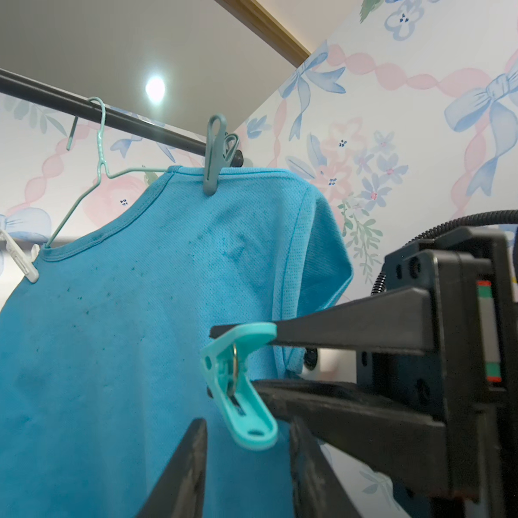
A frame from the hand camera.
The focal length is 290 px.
Say whether the teal clothespin is less than 30 millimetres from the pincer tips. -> yes
